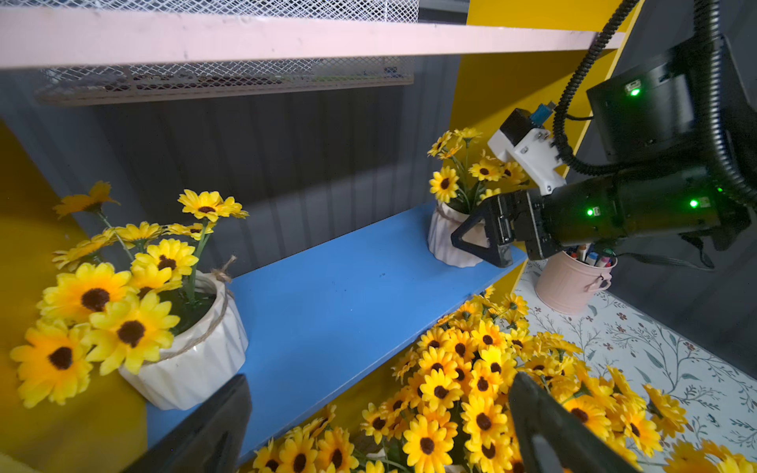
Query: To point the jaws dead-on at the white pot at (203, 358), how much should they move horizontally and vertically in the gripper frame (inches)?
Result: The sideways and vertical offset from the gripper's axis to the white pot at (203, 358) is 5.7 in to the left and 3.8 in down.
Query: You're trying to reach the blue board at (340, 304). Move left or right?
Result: Going by the photo, left.
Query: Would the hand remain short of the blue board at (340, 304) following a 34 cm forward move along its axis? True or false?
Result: False
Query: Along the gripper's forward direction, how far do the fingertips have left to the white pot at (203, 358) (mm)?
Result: Roughly 90 mm.
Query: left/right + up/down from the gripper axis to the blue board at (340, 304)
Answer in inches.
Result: Move 1.9 in to the left and 5.2 in down.
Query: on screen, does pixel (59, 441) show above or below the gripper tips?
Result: In the camera image, pixel (59, 441) is below the gripper tips.
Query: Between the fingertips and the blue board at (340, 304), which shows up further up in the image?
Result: The blue board at (340, 304) is further up in the image.
